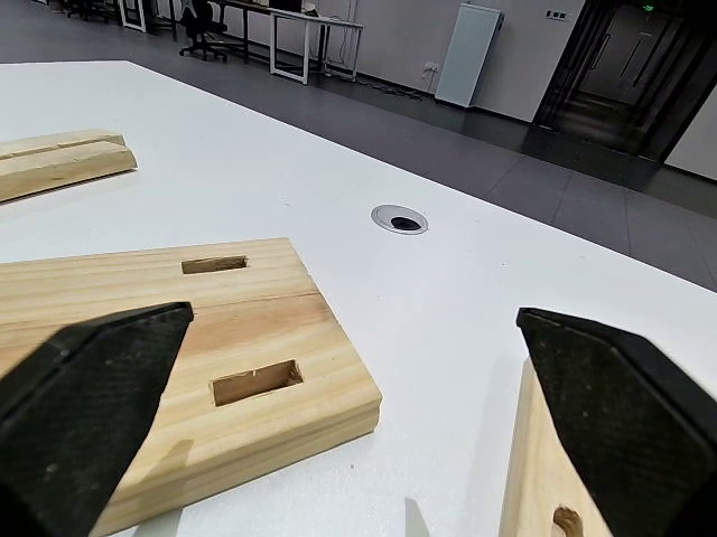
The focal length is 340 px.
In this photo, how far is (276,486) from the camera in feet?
0.440

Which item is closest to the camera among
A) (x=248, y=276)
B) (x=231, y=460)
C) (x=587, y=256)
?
(x=231, y=460)

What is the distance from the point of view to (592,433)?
0.221 feet

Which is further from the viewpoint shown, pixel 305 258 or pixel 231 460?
pixel 305 258

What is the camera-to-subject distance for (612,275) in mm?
327

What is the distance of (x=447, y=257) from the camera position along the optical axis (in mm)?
300

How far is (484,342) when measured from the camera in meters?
0.222

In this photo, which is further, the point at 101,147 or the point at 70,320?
the point at 101,147

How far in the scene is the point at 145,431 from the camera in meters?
0.076

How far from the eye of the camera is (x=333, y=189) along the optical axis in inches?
14.55

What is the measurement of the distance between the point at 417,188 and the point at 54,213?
0.344 meters

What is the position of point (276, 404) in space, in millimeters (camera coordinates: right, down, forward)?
(-32, 46, 136)

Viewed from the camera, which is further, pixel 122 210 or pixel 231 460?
pixel 122 210

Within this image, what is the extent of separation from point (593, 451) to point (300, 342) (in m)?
0.121

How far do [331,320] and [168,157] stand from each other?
0.977 feet

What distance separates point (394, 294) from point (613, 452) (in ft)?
0.609

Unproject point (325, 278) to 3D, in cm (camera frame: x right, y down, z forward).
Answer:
(-2.3, -0.8, 24.3)

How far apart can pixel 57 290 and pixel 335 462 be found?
15.5 cm

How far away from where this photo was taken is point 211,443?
0.121 metres

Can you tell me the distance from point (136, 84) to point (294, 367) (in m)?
0.628

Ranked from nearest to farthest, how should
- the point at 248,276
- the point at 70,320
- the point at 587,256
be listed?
the point at 70,320 < the point at 248,276 < the point at 587,256

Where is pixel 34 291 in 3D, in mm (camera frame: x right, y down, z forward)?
(-153, 1, 160)

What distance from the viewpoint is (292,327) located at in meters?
0.171
